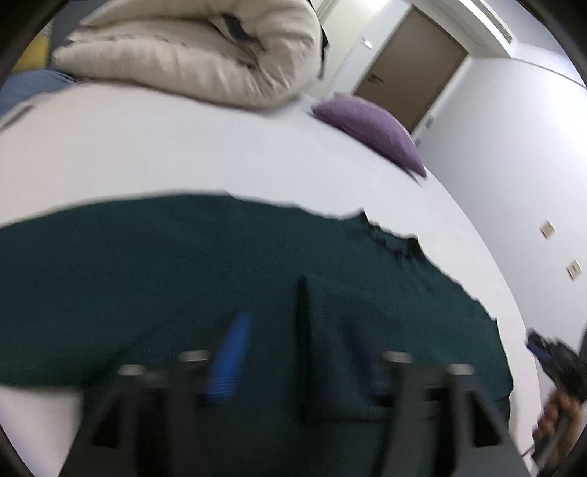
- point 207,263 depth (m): 0.14
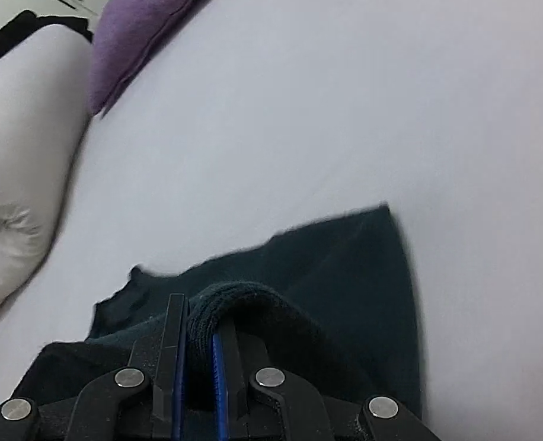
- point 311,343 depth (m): 0.13
